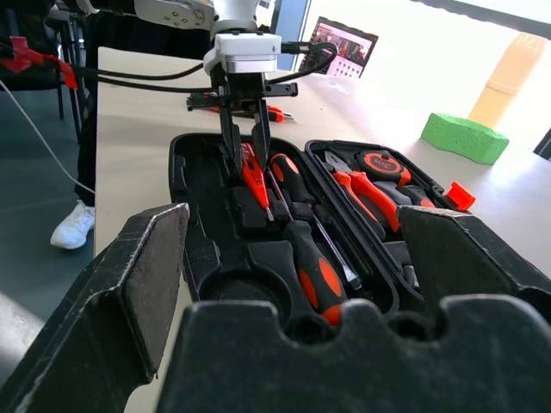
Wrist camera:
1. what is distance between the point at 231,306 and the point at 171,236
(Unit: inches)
1.6 inches
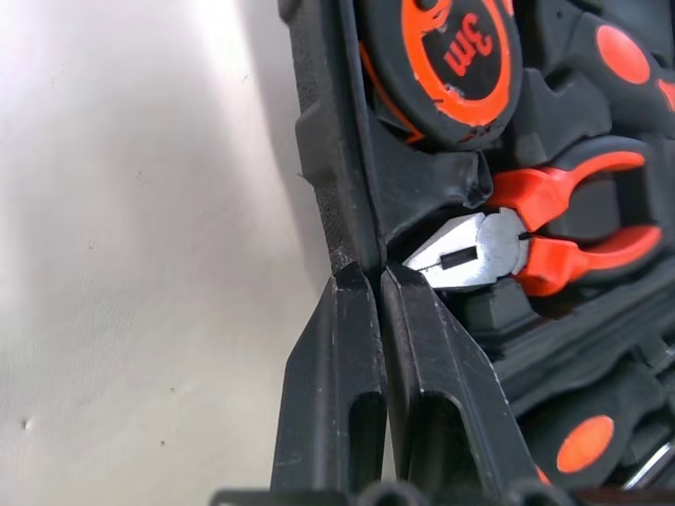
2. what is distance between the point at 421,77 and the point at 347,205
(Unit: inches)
1.4 inches
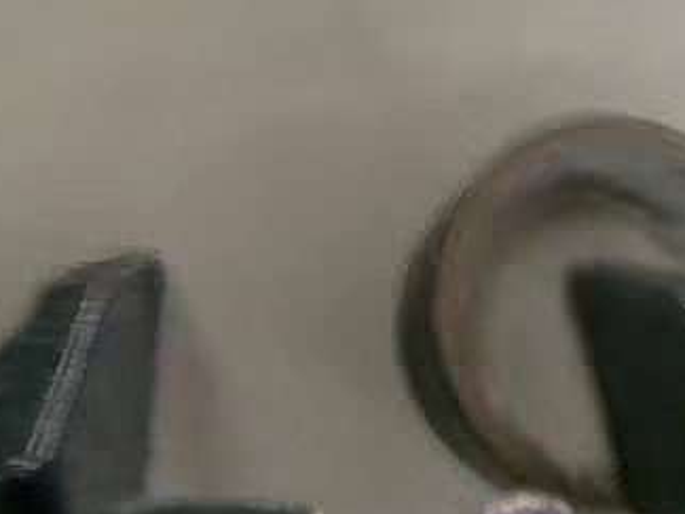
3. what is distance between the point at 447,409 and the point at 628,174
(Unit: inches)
1.7 inches
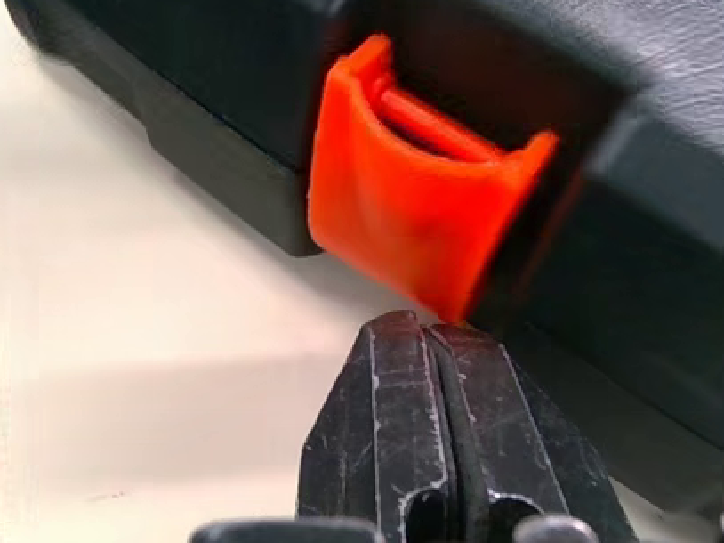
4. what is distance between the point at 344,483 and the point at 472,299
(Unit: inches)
1.6 inches
